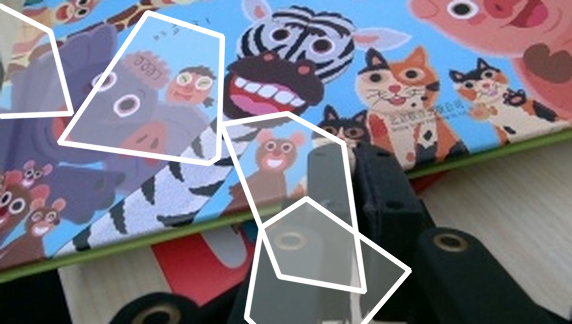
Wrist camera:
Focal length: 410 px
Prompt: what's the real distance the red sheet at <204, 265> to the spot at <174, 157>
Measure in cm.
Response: 3.8 centimeters

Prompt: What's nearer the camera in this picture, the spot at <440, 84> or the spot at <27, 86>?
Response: the spot at <440, 84>

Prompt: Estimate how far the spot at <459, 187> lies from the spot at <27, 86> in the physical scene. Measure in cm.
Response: 15.7 centimeters

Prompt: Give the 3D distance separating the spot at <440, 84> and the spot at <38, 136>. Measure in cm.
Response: 12.6 centimeters

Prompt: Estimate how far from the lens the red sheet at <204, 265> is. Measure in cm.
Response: 12.9 centimeters

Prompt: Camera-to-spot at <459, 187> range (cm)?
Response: 13.6 centimeters

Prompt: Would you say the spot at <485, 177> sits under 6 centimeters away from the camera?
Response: no

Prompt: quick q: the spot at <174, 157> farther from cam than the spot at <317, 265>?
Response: yes

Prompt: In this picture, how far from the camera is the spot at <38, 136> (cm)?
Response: 13.4 centimeters

